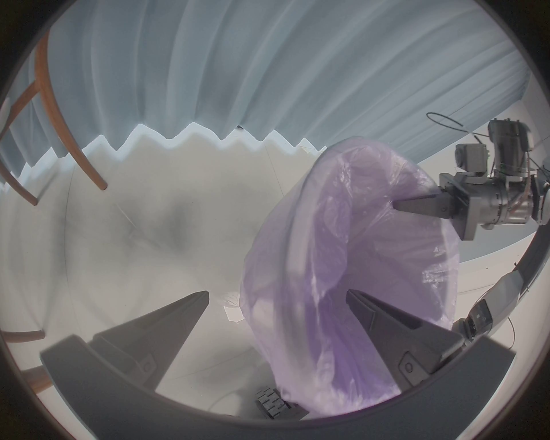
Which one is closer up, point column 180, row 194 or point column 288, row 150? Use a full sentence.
In the depth comparison of point column 180, row 194 and point column 288, row 150, the closer one is point column 180, row 194.
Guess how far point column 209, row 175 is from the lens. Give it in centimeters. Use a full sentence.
The distance from the camera to point column 209, row 175 is 47.8 cm.
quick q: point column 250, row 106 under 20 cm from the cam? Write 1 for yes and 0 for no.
0
